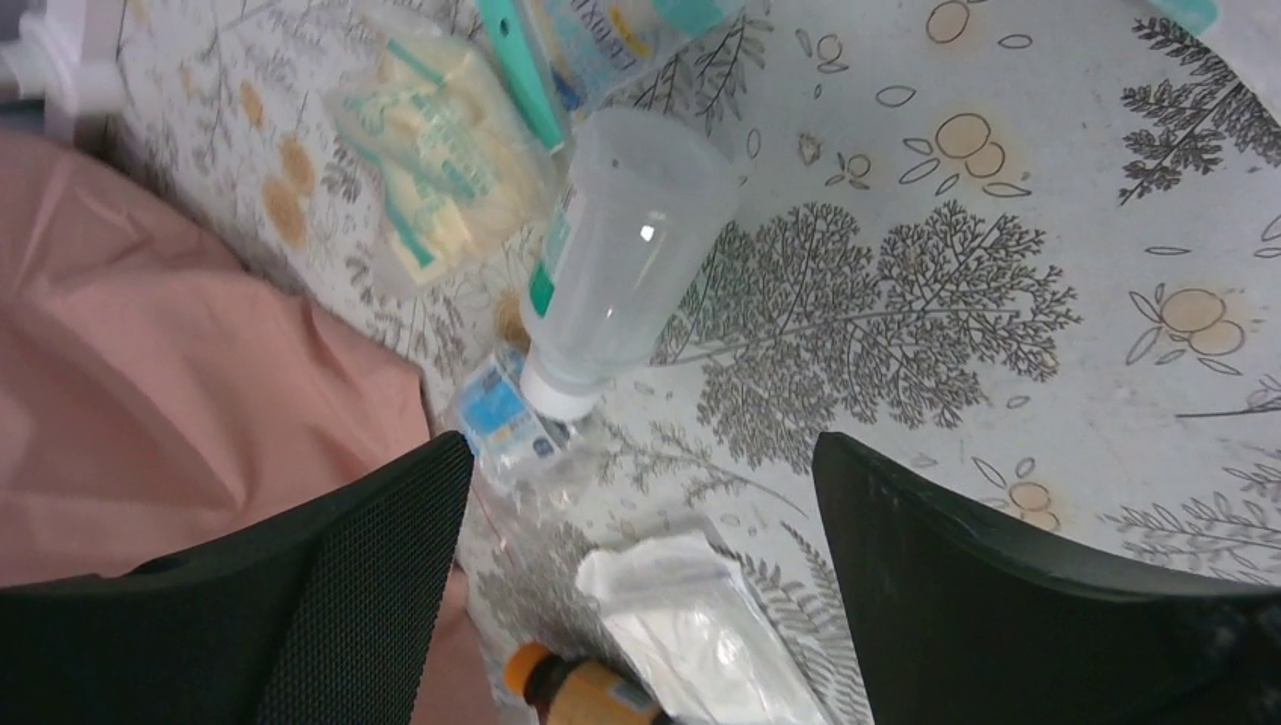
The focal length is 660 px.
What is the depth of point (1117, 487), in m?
0.159
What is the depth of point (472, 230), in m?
0.236
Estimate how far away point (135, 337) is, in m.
0.343
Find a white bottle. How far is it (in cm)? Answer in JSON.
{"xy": [627, 242], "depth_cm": 16.2}
